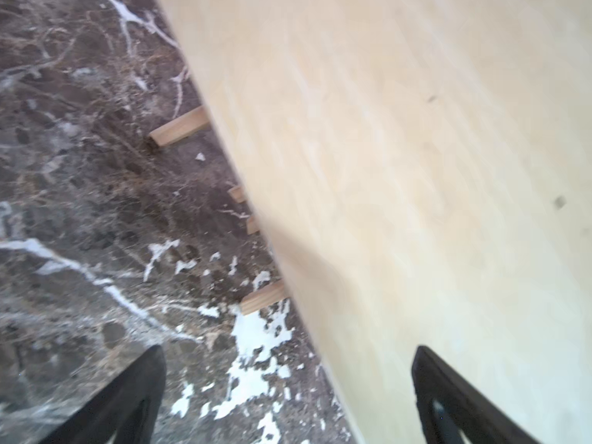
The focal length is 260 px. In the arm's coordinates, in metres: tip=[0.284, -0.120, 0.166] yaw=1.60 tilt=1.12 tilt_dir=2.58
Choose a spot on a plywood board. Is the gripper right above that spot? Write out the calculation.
Plywood board: at (441, 123)
Where the gripper would land: (125, 340)
Gap right in the picture ~ 0.046 m
Gap up in the picture ~ 0.096 m
Picture right, in the arm's axes = (cos(yaw), sin(yaw)) = (cos(1.60), sin(1.60)) = (-0.029, 1.000)
Picture up, in the arm's axes = (-sin(yaw), cos(yaw)) = (-1.000, -0.029)
Move = gap right * picture right + gap up * picture up = 0.046 * (-0.029, 1.000) + 0.096 * (-1.000, -0.029) = (-0.097, 0.043) m
Target = tip + move = (0.284, -0.120) + (-0.097, 0.043) = (0.187, -0.077) m
Length of the move = sqrt((-0.097)**2 + 0.043**2) = 0.106 m
Lined up (within 0.02 m)? 0.106 >= 0.02, so no
